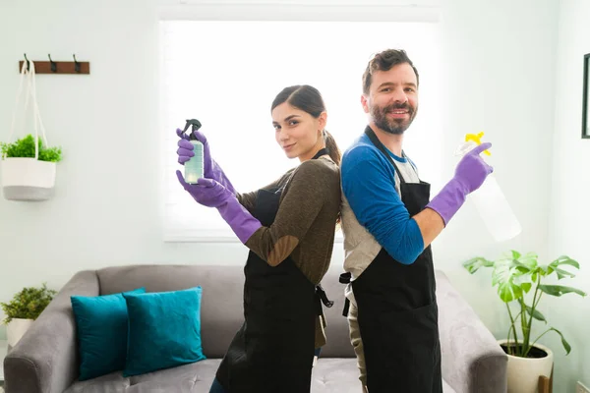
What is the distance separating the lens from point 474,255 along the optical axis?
2.86m

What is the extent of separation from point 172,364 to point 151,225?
814 millimetres

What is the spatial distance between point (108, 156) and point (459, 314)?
191 centimetres

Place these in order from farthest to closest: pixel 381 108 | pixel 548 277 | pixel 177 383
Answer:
pixel 548 277, pixel 177 383, pixel 381 108

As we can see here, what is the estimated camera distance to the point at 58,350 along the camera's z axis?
6.88 feet

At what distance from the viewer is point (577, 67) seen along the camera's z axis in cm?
257

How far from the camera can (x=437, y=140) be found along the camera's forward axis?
2.82 m

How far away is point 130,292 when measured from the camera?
2492 millimetres

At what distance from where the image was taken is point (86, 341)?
227 cm

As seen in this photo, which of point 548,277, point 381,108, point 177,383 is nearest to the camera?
point 381,108

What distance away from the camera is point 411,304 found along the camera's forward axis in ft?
4.15

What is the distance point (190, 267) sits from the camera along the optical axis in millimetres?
2707

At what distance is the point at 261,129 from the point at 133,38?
815mm

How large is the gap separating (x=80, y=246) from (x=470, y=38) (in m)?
2.33

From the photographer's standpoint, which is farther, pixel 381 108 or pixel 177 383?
pixel 177 383

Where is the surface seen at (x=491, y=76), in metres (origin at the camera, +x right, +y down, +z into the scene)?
(1.02, -0.63, 2.80)

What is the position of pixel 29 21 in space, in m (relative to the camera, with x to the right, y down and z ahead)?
(-1.38, -0.91, 2.78)

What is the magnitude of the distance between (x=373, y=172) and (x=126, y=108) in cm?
196

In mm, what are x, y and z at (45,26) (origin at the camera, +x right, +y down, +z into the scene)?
(-1293, -885, 2781)

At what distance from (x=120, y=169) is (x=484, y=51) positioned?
2006 millimetres

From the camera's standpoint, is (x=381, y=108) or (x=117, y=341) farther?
(x=117, y=341)

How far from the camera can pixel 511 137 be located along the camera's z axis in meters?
2.82

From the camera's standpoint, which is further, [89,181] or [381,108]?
[89,181]
